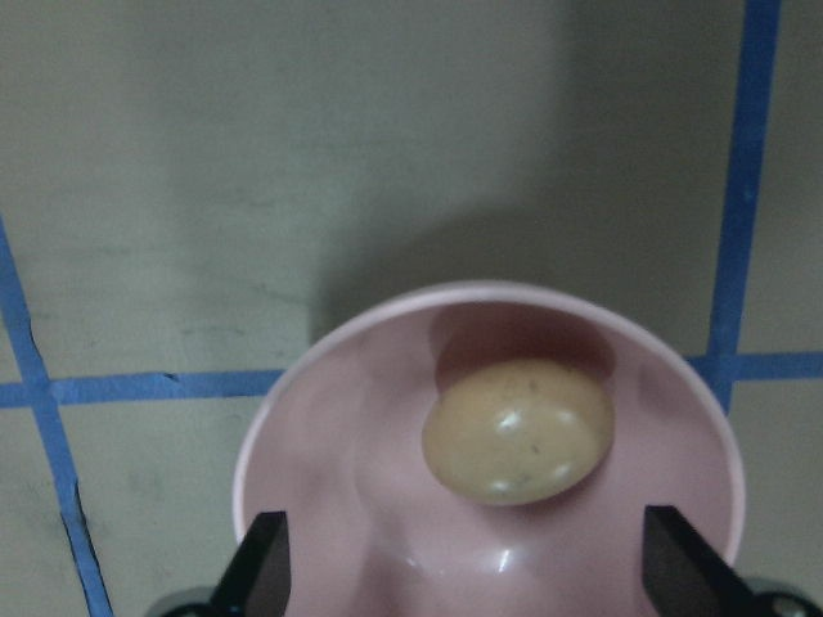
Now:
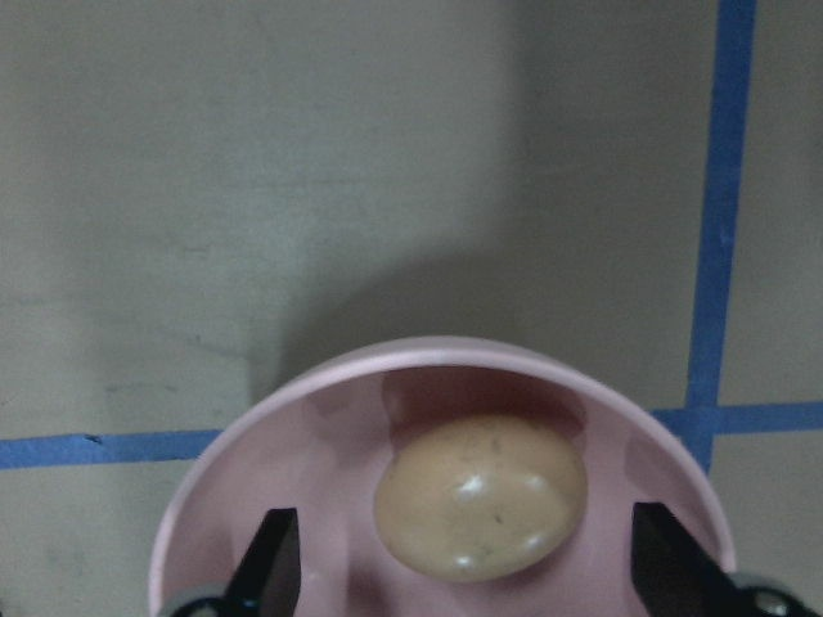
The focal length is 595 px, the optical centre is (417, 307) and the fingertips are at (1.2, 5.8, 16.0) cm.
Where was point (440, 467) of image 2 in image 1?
[482, 405]
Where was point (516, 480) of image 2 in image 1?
[551, 416]
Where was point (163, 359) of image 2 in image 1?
[233, 305]
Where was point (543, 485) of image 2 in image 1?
[575, 421]
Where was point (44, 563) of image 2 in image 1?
[126, 488]
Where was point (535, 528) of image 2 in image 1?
[567, 458]
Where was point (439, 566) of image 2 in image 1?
[481, 490]
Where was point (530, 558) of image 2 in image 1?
[562, 485]
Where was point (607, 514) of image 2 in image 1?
[632, 450]
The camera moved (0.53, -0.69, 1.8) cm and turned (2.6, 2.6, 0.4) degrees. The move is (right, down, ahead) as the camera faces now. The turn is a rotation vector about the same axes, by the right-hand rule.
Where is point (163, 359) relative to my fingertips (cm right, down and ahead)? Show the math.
In image 1: (233, 305)
Lens distortion: small
With the camera's turn undone = (233, 305) rotated by (-2.6, -2.6, -0.4) degrees = (203, 334)
Parallax in x = 203 - 163 = 40 px
Pixels from centre = 203 - 417 = -214 px
Depth = (focal length × move right - pixels from centre × move ahead) / parallax = (595 × 0.53 - (-214) × 1.8) / 40 = (315.35 - (-385.2)) / 40 = 700.55 / 40 = 17.5 cm
Right of the camera = (x - centre x) × depth / focal length = (163 - 417) × 17.5 / 595 = -7.5 cm
Down from the camera = (y - centre y) × depth / focal length = (359 - 307) × 17.5 / 595 = 1.5 cm
From the fingertips = (right, down, depth) - fingertips = (-7.5, 1.5, 17.5) - (1.2, 5.8, 16.0) = (-8.7, -4.3, 1.5) cm
Is that point where the fingertips would close? no
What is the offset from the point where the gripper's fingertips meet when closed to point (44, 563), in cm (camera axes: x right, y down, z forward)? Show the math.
In image 1: (126, 488)
Lens distortion: small
With the camera's turn undone = (126, 488) rotated by (-2.6, -2.6, -0.4) degrees = (88, 525)
Parallax in x = 88 - 44 = 44 px
Pixels from centre = 88 - 417 = -329 px
Depth = (focal length × move right - pixels from centre × move ahead) / parallax = (595 × 0.53 - (-329) × 1.8) / 44 = (315.35 - (-592.2)) / 44 = 907.55 / 44 = 20.6 cm
Right of the camera = (x - centre x) × depth / focal length = (44 - 417) × 20.6 / 595 = -12.9 cm
Down from the camera = (y - centre y) × depth / focal length = (563 - 307) × 20.6 / 595 = 8.9 cm
From the fingertips = (right, down, depth) - fingertips = (-12.9, 8.9, 20.6) - (1.2, 5.8, 16.0) = (-14.1, 3.1, 4.6) cm
Is that point where the fingertips would close? no
